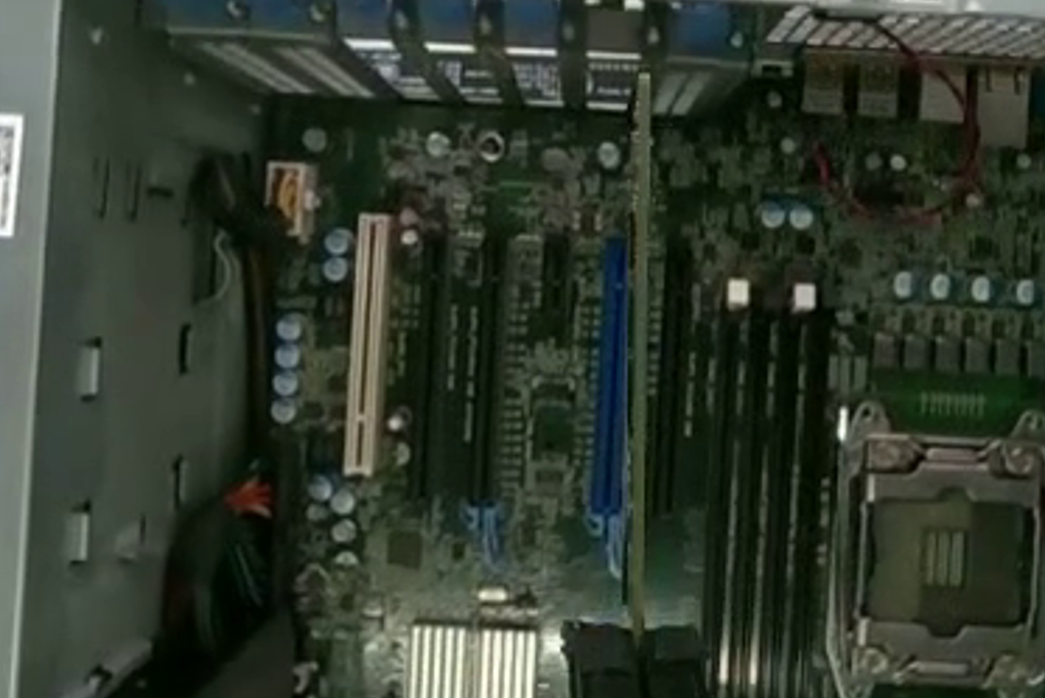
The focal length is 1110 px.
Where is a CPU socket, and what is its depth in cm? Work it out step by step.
Pixel: (948, 598)
Endpoints: (944, 685), (953, 439)
Size in pixels = √((953 − 944)² + (685 − 439)²) = 246 px
Actual size ≈ 8.3 cm
Depth = focal length × actual size ÷ size in pixels = 1110 × 8.3 ÷ 246 = 37.5 cm
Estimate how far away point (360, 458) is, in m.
0.359
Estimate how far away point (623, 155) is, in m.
0.375
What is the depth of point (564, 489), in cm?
37.2
